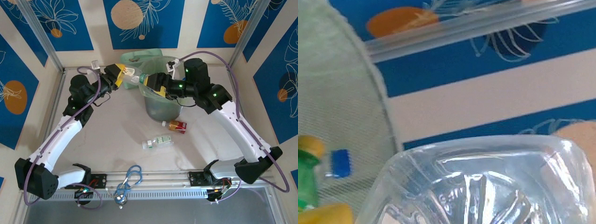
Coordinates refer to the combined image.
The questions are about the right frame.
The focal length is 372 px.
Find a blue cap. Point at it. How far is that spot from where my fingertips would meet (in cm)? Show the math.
Where the fingertips would meet: at (467, 221), depth ≈ 9.4 cm
Blue cap: at (340, 162), depth ≈ 39.5 cm
Ahead = object depth − fingertip depth = 39.5 − 9.4 = 30.1 cm
Right of the fingertips ≈ -13.1 cm
Down from the fingertips ≈ 4.9 cm
Total distance = √(ahead² + right² + down²) = √(30.1² + (-13.1)² + 4.9²) = 33.2 cm
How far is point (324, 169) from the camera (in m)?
0.401
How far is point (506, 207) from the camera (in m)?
0.095
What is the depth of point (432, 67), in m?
0.881
